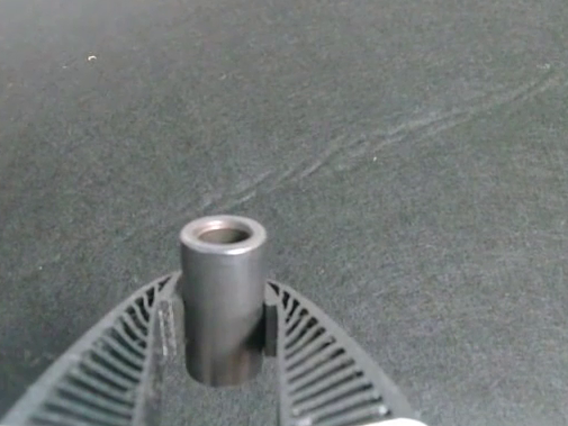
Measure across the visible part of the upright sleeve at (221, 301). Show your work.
Physical span ≈ 1.9 cm
Endpoints: (182, 301), (263, 301)
Span in pixels = 263 − 182 = 81 px
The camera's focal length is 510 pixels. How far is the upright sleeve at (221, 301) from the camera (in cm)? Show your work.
Depth = focal length × physical span / span in pixels = 510 × 1.9 / 81 = 12.0 cm
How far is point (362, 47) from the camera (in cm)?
32.5
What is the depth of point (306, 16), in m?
0.342
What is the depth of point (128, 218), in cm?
25.8
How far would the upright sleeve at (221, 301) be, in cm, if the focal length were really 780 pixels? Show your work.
Depth = focal length × physical span / span in pixels = 780 × 1.9 / 81 = 18.3 cm
